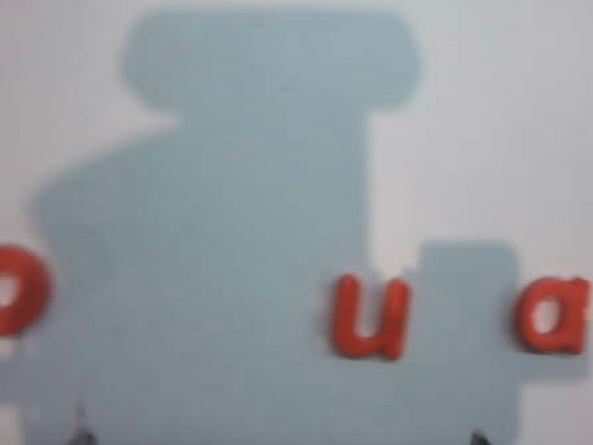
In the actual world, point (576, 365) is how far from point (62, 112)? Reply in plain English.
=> It comes to 17.2 centimetres.
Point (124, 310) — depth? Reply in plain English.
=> 18.1 centimetres.
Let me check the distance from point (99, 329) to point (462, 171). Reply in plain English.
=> About 11.7 centimetres, straight-line.
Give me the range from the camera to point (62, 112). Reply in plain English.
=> The depth is 17.8 centimetres.
